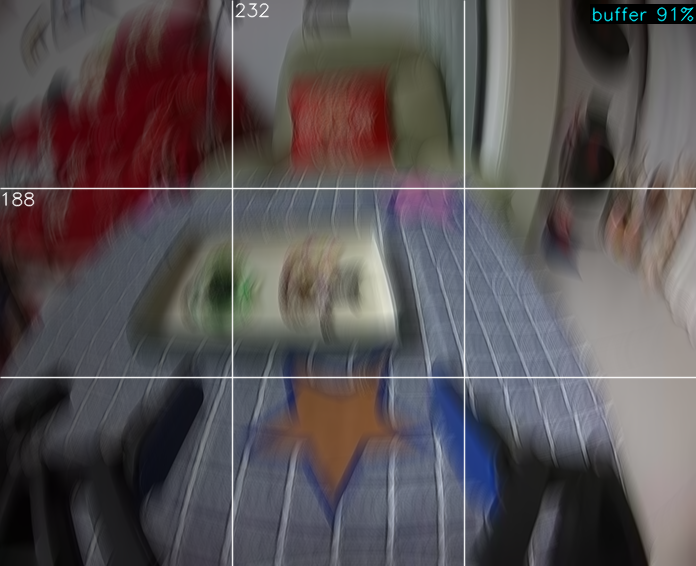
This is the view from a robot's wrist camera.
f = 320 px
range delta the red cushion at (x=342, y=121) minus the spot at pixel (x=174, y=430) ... 40.5 in.
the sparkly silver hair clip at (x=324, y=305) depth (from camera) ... 14.1 in.
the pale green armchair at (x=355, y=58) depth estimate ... 46.0 in.
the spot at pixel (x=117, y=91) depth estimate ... 49.9 in.
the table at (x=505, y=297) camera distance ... 15.1 in.
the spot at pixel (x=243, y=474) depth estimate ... 8.3 in.
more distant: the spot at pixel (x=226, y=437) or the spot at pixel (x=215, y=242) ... The spot at pixel (x=215, y=242).
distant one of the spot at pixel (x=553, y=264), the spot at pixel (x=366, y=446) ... The spot at pixel (x=553, y=264).
